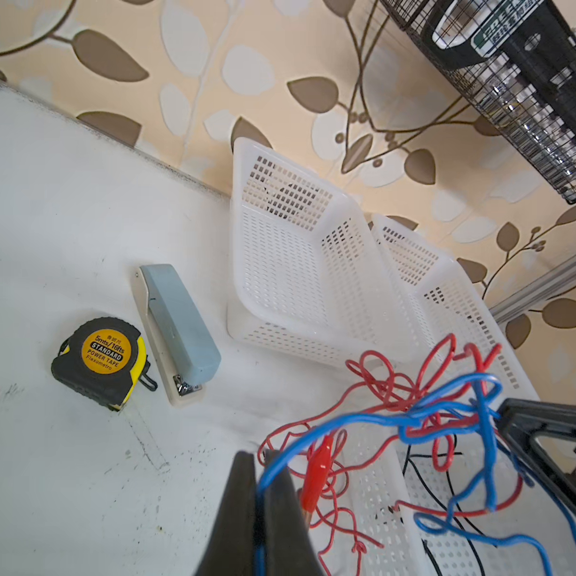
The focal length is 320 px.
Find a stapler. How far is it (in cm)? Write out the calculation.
Position in the image: (181, 342)
Endpoints: (153, 265), (201, 397)
Size in the image = √((201 - 153)² + (397 - 265)²) = 140 px
Actual size ≈ 14.5 cm
Depth = focal length × actual size / size in the image = 320 × 14.5 / 140 = 33.1 cm
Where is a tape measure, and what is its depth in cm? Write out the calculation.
Position in the image: (102, 361)
Endpoints: (69, 338), (139, 378)
Size in the image = √((139 - 69)² + (378 - 338)²) = 81 px
Actual size ≈ 6.9 cm
Depth = focal length × actual size / size in the image = 320 × 6.9 / 81 = 27.3 cm
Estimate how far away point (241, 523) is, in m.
0.07
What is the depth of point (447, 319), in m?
0.68
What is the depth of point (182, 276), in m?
0.44
